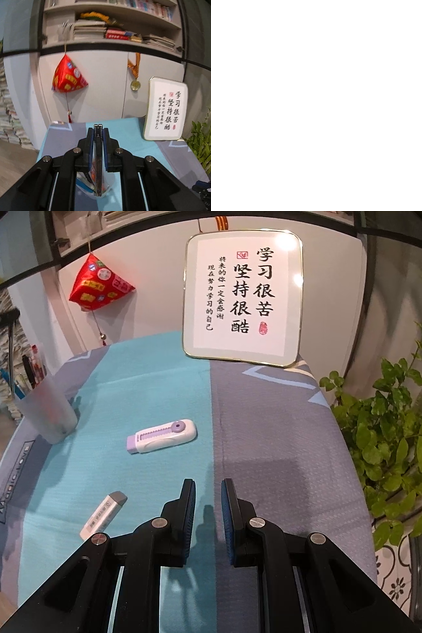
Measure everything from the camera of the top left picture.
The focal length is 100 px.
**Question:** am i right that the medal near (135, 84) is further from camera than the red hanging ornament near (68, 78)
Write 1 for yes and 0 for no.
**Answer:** 1

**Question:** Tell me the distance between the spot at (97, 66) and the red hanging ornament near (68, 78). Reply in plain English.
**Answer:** Straight line: 7.6 in.

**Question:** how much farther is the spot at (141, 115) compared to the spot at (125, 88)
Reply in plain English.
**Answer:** Something like 4.9 in.

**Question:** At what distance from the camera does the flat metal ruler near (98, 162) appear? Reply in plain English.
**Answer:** 4.3 in, roughly.

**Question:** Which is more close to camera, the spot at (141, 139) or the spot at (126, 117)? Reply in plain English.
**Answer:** Going with the spot at (141, 139).

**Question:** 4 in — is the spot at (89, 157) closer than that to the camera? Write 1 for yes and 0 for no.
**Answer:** 1

